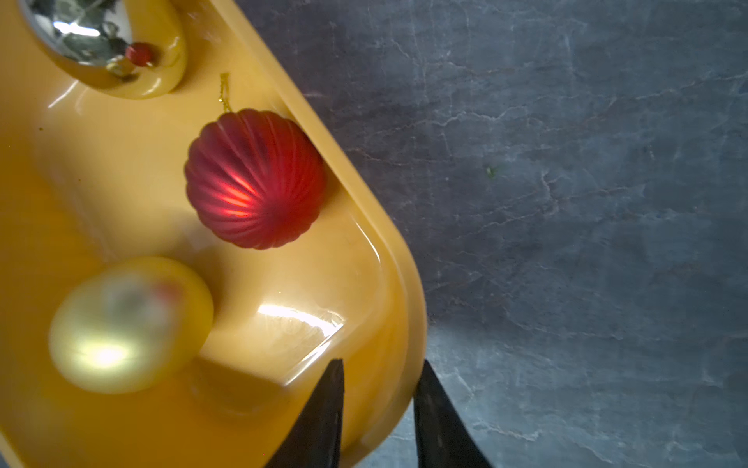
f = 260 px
**Question:** which direction should the robot hand go, and how much, to face the shiny ornament seen at (133,320) straight on
**Answer:** Jog 108mm to the left and 2mm up.

**Question:** how to center the jaws on the red bauble seen at (255,168)? left or right, up or down, how much
**Answer:** 49mm to the left and 61mm up.

**Question:** Does the TCP fall short of the red bauble seen at (255,168) after 21mm along its heading? (Y/N)
**Answer:** Y

**Question:** In the direction the gripper is pointing, how far off is the shiny ornament seen at (133,320)?
**Answer:** Around 23mm forward.

